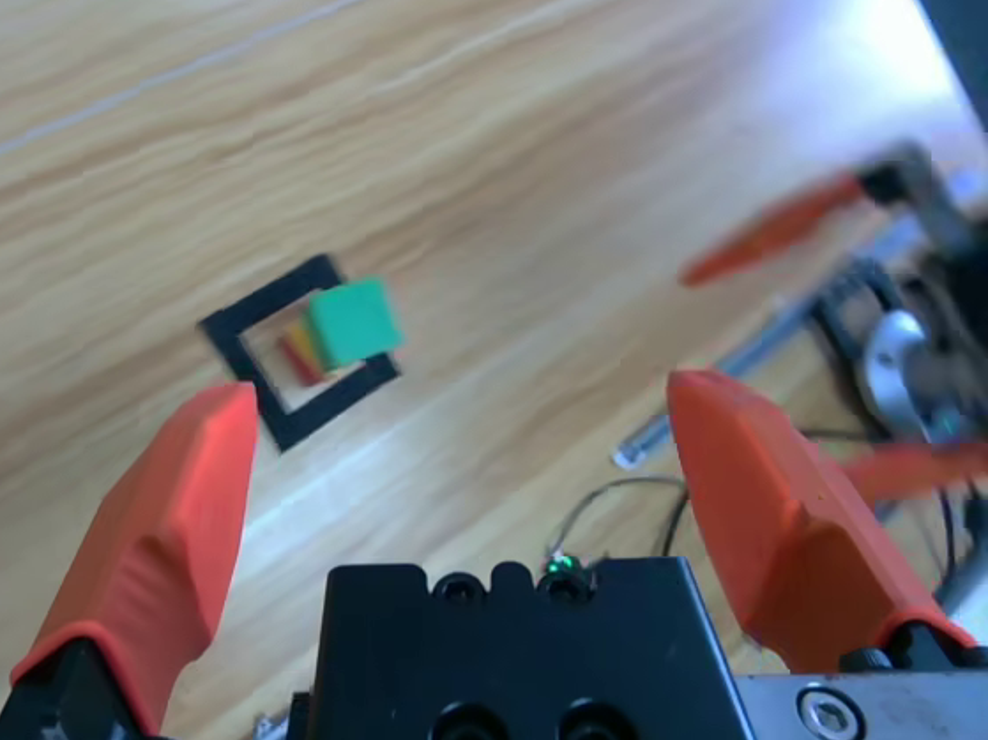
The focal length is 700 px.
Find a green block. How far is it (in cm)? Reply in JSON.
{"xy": [354, 324], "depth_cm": 39.1}
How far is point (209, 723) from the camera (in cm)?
43.1
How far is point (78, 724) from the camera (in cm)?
7.2
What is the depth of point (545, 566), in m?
0.507
